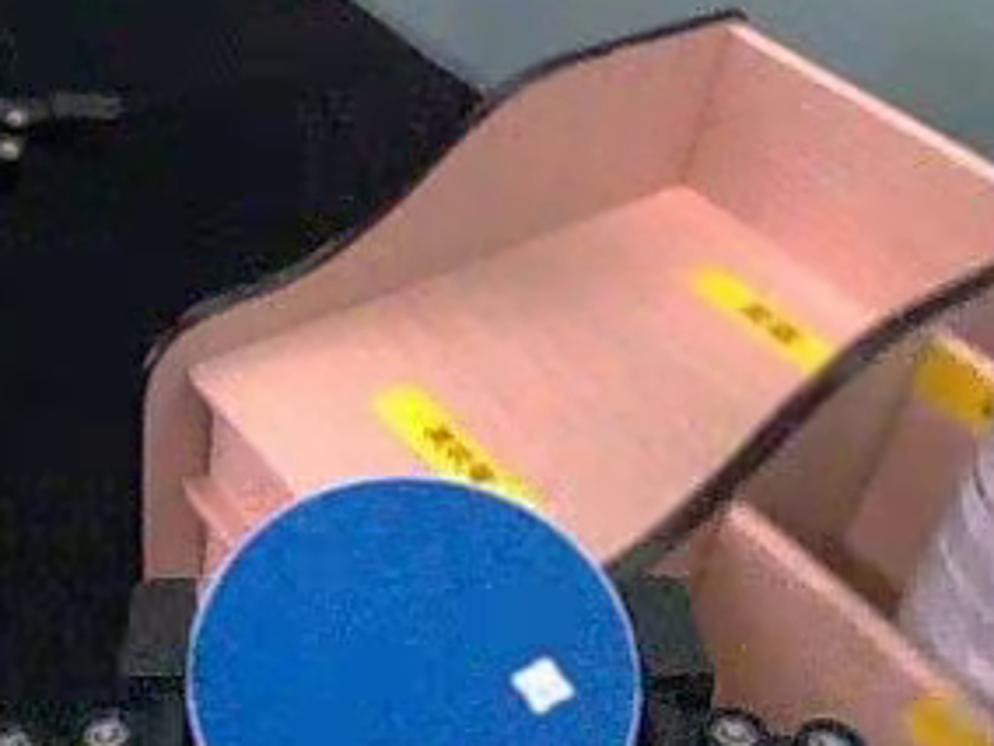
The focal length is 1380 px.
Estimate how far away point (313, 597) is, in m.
0.145
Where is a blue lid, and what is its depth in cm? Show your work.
Location: (411, 653)
Endpoints: (190, 686), (638, 686)
Span in pixels = 638 − 190 = 448 px
Real span ≈ 4.5 cm
Depth = focal length × real span ÷ span in pixels = 1380 × 4.5 ÷ 448 = 13.9 cm
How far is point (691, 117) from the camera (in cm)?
39.8
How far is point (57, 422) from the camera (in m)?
0.423
